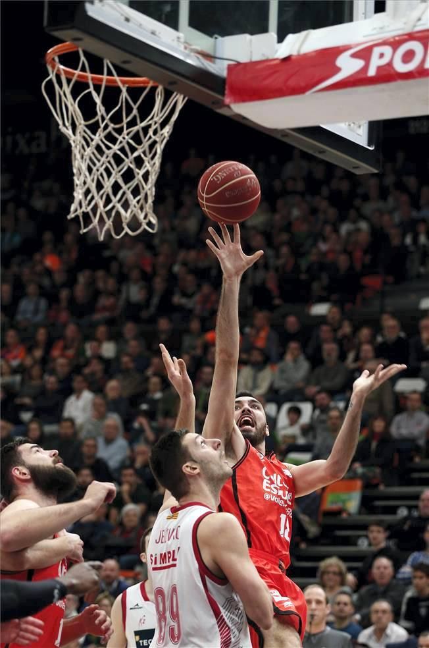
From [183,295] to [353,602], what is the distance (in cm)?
1310

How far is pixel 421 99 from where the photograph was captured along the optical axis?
888 cm

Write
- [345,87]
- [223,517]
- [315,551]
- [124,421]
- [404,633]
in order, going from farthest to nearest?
1. [124,421]
2. [315,551]
3. [404,633]
4. [345,87]
5. [223,517]

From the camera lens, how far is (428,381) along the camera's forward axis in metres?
22.2

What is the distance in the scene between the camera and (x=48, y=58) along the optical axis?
12008 millimetres

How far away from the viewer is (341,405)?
2218 centimetres

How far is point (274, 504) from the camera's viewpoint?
31.1ft

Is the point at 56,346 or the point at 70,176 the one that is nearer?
the point at 56,346

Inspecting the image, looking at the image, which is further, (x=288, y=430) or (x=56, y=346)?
(x=56, y=346)

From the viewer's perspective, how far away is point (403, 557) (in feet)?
57.3

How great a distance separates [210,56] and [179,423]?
72.0 inches

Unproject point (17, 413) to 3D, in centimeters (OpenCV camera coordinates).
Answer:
(-270, 123, 2660)

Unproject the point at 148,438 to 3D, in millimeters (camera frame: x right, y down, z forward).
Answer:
(-786, 1357, 23070)

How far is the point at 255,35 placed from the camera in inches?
388

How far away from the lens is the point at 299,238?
29081 mm

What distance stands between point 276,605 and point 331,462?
4.42 feet

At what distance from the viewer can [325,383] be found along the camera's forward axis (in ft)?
76.5

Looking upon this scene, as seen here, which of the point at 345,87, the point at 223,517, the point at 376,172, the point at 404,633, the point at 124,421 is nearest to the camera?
the point at 223,517

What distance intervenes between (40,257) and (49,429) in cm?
758

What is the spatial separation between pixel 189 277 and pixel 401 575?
490 inches

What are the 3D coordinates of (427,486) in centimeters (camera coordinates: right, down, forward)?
(233, 178, 2125)

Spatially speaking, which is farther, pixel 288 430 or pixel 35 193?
pixel 35 193

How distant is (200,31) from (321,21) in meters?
0.62
